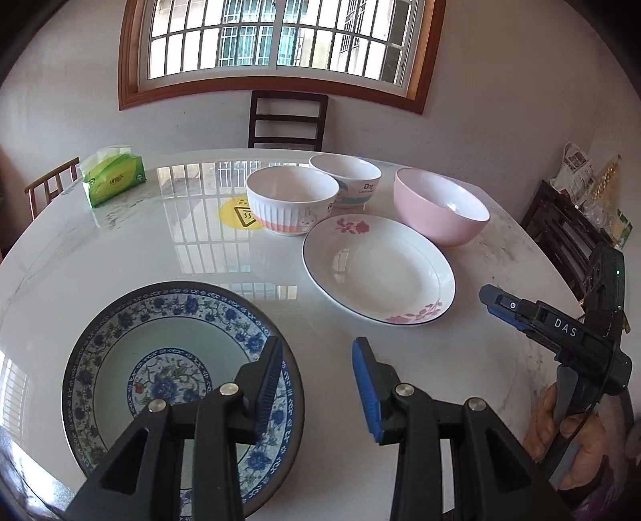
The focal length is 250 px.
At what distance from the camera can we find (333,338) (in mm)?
210

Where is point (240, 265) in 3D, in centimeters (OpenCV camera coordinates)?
(-8.2, -1.3, 25.8)

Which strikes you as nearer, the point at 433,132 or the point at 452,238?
the point at 452,238

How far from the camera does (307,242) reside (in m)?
0.251

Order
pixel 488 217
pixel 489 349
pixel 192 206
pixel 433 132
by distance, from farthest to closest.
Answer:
pixel 433 132, pixel 192 206, pixel 488 217, pixel 489 349

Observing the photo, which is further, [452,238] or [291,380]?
[452,238]

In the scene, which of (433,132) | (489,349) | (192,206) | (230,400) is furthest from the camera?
(433,132)

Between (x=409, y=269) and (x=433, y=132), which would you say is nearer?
(x=409, y=269)

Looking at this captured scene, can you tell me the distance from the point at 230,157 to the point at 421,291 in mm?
494

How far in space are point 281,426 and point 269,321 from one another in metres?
0.079

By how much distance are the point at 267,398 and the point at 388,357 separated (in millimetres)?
147

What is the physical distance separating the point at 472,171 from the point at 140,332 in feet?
5.779

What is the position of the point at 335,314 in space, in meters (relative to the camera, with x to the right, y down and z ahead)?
(0.019, 0.034, 0.229)

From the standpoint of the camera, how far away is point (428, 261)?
0.914ft

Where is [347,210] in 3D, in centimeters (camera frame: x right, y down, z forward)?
(5.0, -10.3, 36.9)

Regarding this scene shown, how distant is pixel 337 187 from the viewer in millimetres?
283

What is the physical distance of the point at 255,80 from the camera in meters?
0.792

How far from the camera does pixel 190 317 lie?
0.185 m

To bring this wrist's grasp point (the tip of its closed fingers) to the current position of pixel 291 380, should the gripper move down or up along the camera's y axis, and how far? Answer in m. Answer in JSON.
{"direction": "down", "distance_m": 0.033}

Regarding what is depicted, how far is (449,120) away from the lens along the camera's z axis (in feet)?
3.309

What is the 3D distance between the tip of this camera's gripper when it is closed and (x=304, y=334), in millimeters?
80

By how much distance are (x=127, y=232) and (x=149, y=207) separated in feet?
0.229

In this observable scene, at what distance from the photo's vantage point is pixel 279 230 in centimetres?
27.7

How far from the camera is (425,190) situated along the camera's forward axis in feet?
1.150

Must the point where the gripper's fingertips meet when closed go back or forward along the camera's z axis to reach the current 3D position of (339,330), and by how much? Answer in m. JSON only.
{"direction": "forward", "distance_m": 0.086}

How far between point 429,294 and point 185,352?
245 millimetres

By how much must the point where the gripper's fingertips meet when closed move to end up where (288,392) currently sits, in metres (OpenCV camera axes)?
(-0.018, 0.040, 0.017)
